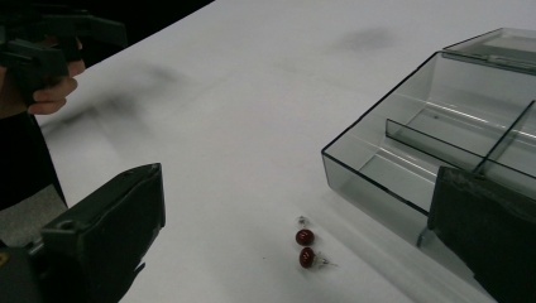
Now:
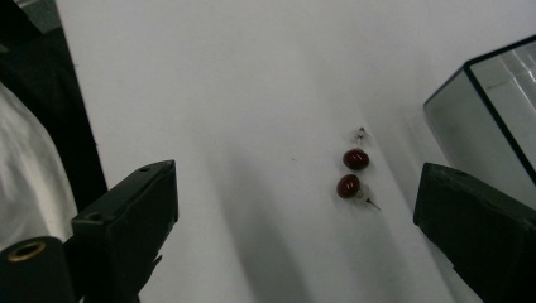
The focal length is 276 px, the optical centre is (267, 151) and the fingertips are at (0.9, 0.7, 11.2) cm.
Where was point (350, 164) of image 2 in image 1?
[302, 242]
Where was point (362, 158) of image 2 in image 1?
[307, 233]
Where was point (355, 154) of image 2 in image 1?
[302, 232]
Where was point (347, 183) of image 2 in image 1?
[303, 254]
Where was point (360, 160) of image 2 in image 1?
[307, 235]
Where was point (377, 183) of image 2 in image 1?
[328, 248]
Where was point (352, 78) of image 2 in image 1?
[283, 191]
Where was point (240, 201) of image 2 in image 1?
out of view
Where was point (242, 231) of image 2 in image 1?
out of view
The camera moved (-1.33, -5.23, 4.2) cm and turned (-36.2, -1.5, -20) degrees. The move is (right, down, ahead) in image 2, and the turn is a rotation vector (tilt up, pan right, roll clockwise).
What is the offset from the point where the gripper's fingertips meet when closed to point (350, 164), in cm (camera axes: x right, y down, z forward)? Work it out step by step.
Same point in image 1: (302, 242)
Lens distortion: small
Without the rotation = (302, 242) rotated by (36.2, 1.5, 20) degrees = (307, 73)
Parallax in y = 73 - 164 = -91 px
Pixels from centre = 73 - 151 = -78 px
Depth = (focal length × move down - pixels from centre × move ahead) / parallax = (276 × (-5.23) - (-78) × 4.2) / (-91) = (-1443.48 - (-327.6)) / (-91) = -1115.88 / (-91) = 12.3 cm
Right of the camera = (x - centre x) × depth / focal length = (350 - 267) × 12.3 / 276 = 3.7 cm
Down from the camera = (y - centre y) × depth / focal length = (164 - 151) × 12.3 / 276 = 0.6 cm
From the fingertips = (right, down, depth) - fingertips = (3.7, 0.6, 12.3) - (0.9, 0.7, 11.2) = (2.8, -0.1, 1.1) cm
Between the fingers? maybe
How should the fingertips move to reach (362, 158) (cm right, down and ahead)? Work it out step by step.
Same point in image 1: (307, 233)
Lens distortion: small
Without the rotation = (307, 233) rotated by (36.2, 1.5, 20) degrees = (315, 67)
Parallax in y = 67 - 158 = -91 px
Pixels from centre = 67 - 151 = -84 px
Depth = (focal length × move down - pixels from centre × move ahead) / parallax = (276 × (-5.23) - (-84) × 4.2) / (-91) = (-1443.48 - (-352.8)) / (-91) = -1090.68 / (-91) = 12.0 cm
Right of the camera = (x - centre x) × depth / focal length = (362 - 267) × 12.0 / 276 = 4.1 cm
Down from the camera = (y - centre y) × depth / focal length = (158 - 151) × 12.0 / 276 = 0.3 cm
From the fingertips = (right, down, depth) - fingertips = (4.1, 0.3, 12.0) - (0.9, 0.7, 11.2) = (3.2, -0.4, 0.8) cm
Between the fingers? maybe
